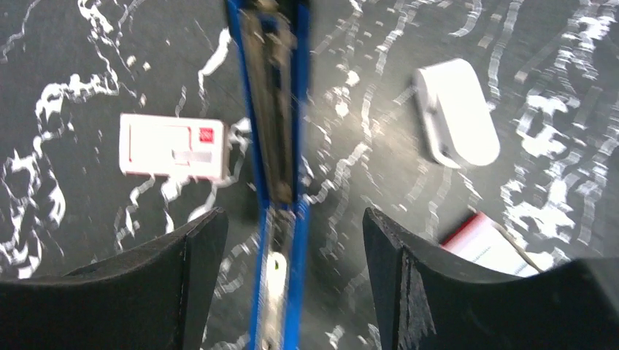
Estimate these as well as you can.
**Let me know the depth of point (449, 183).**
21.8 centimeters

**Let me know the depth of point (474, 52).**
21.0 centimeters

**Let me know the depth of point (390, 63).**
21.2 centimeters

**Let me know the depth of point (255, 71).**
10.6 centimeters

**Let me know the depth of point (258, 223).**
22.5 centimeters

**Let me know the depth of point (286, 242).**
19.9 centimeters

